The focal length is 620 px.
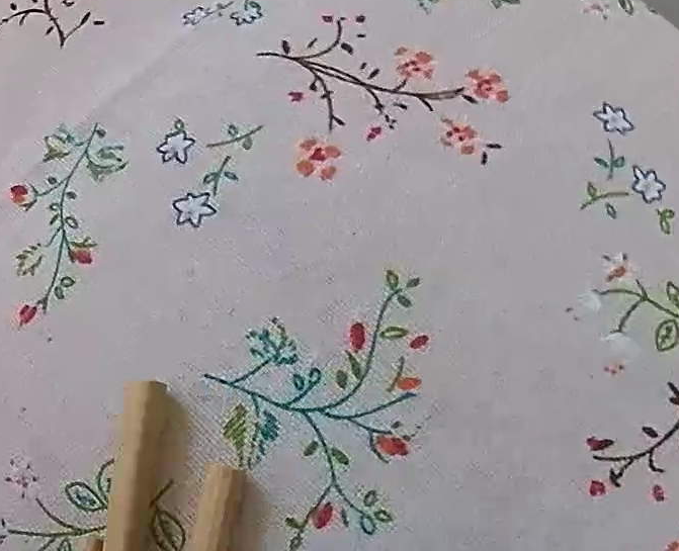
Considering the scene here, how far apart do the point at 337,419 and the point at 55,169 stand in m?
0.093

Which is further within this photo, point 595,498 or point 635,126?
point 635,126

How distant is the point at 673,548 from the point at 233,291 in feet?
0.353

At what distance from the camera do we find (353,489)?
0.115 m

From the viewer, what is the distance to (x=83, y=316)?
13.0cm

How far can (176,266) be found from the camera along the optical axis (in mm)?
132

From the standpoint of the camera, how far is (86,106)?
5.88 inches

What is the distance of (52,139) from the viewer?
147 millimetres

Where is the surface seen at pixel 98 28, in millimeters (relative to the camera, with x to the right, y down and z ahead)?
(-66, -74, 160)

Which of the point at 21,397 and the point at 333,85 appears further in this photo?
the point at 333,85

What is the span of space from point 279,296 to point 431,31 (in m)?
0.080

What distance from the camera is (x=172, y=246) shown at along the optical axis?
0.134m

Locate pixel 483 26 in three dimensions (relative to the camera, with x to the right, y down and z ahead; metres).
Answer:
(0.036, -0.066, 0.151)

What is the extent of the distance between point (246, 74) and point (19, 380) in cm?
9.0

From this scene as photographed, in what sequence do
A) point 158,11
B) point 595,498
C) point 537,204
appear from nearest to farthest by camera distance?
point 595,498, point 537,204, point 158,11

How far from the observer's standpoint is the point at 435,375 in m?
0.121

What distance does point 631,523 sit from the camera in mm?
110

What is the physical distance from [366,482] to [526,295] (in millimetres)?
51

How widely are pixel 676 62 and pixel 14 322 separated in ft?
0.589

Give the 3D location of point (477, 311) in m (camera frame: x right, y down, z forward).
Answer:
(0.028, 0.007, 0.125)

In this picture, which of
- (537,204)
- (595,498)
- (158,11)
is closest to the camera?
(595,498)

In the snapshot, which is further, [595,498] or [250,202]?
[250,202]

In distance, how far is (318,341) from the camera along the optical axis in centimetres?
12.5
